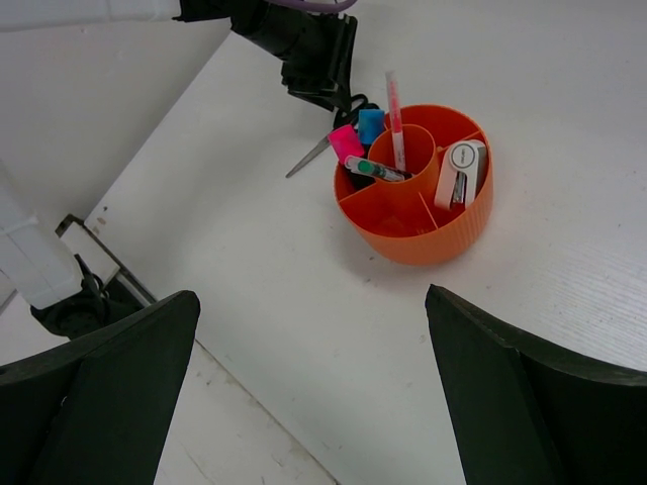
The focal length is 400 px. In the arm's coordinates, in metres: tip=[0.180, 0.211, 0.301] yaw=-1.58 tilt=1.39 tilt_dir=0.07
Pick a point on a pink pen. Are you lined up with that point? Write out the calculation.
Pink pen: pixel (391, 85)
Going straight down, the gripper lands at: (441, 395)
Gap right in the image ≈ 0.021 m (measured parallel to the ground, though from here the point appears left of the landing spot)
Gap up in the image ≈ 0.230 m
Image right, in the arm's axes = (cos(yaw), sin(yaw)) = (cos(-1.58), sin(-1.58)) = (-0.009, -1.000)
Image up, in the arm's axes = (-sin(yaw), cos(yaw)) = (1.000, -0.009)
Move = gap right × image right + gap up × image up = 0.021 × (-0.009, -1.000) + 0.230 × (1.000, -0.009) = (0.230, -0.023) m
New position = tip + move = (0.180, 0.211) + (0.230, -0.023) = (0.410, 0.188) m
Distance to move = √(0.230² + (-0.023)²) = 0.231 m
Lined up (within 0.02 m)? 0.231 ≥ 0.02, so no
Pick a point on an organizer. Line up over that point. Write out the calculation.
Organizer: pixel (396, 216)
Going straight down, the gripper lands at: (441, 395)
Gap right in the image ≈ -0.011 m
Gap up in the image ≈ 0.169 m
Image right, in the arm's axes = (cos(yaw), sin(yaw)) = (cos(-1.58), sin(-1.58)) = (-0.009, -1.000)
Image up, in the arm's axes = (-sin(yaw), cos(yaw)) = (1.000, -0.009)
Move = gap right × image right + gap up × image up = -0.011 × (-0.009, -1.000) + 0.169 × (1.000, -0.009) = (0.169, 0.009) m
New position = tip + move = (0.180, 0.211) + (0.169, 0.009) = (0.349, 0.220) m
Distance to move = √(0.169² + 0.009²) = 0.169 m
Already lined up (within 0.02 m)? 0.169 ≥ 0.02, so no
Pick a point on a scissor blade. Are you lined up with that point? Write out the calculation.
Scissor blade: pixel (319, 146)
Going straight down, the gripper lands at: (441, 395)
Gap right in the image ≈ -0.114 m
Gap up in the image ≈ 0.337 m
Image right, in the arm's axes = (cos(yaw), sin(yaw)) = (cos(-1.58), sin(-1.58)) = (-0.009, -1.000)
Image up, in the arm's axes = (-sin(yaw), cos(yaw)) = (1.000, -0.009)
Move = gap right × image right + gap up × image up = -0.114 × (-0.009, -1.000) + 0.337 × (1.000, -0.009) = (0.338, 0.111) m
New position = tip + move = (0.180, 0.211) + (0.338, 0.111) = (0.518, 0.322) m
Distance to move = √(0.338² + 0.111²) = 0.356 m
Lined up (within 0.02 m)? 0.356 ≥ 0.02, so no
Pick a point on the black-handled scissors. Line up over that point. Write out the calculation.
Black-handled scissors: pixel (340, 115)
Going straight down, the gripper lands at: (441, 395)
Gap right in the image ≈ -0.076 m
Gap up in the image ≈ 0.363 m
Image right, in the arm's axes = (cos(yaw), sin(yaw)) = (cos(-1.58), sin(-1.58)) = (-0.009, -1.000)
Image up, in the arm's axes = (-sin(yaw), cos(yaw)) = (1.000, -0.009)
Move = gap right × image right + gap up × image up = -0.076 × (-0.009, -1.000) + 0.363 × (1.000, -0.009) = (0.364, 0.073) m
New position = tip + move = (0.180, 0.211) + (0.364, 0.073) = (0.544, 0.284) m
Distance to move = √(0.364² + 0.073²) = 0.371 m
Already lined up (within 0.02 m)? 0.371 ≥ 0.02, so no
